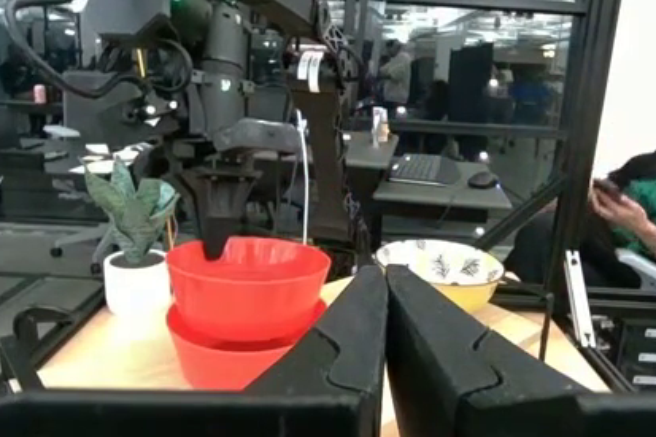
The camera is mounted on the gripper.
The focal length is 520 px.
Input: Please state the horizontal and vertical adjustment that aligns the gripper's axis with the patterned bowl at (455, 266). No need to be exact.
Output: Shift 11 centimeters to the right and 19 centimeters down.
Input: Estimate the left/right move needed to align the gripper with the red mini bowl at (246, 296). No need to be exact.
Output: 7 centimeters to the left, more or less.
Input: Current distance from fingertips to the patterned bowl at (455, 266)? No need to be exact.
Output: 44 centimeters in a straight line.
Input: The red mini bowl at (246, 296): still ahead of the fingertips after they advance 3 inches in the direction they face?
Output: yes
